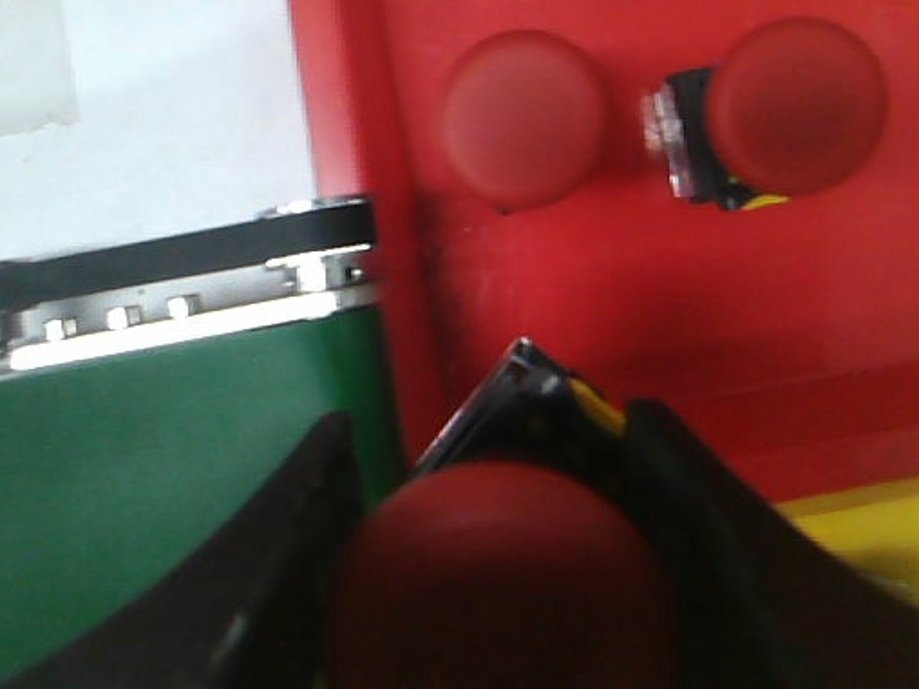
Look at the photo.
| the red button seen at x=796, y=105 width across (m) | 0.04 |
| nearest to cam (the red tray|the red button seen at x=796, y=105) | red button |
